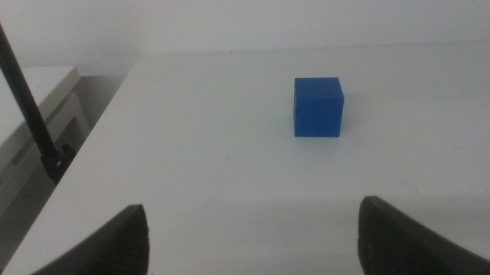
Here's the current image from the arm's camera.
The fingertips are 12.4cm off the table.
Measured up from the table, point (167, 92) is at 0.0cm.
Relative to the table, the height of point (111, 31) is 4.5cm.
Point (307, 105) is 4.1cm above the table.
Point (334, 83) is 5.0cm above the table.
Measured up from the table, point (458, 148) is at 0.0cm.
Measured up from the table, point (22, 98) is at 4.4cm.
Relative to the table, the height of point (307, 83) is 5.0cm.
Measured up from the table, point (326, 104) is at 4.4cm.
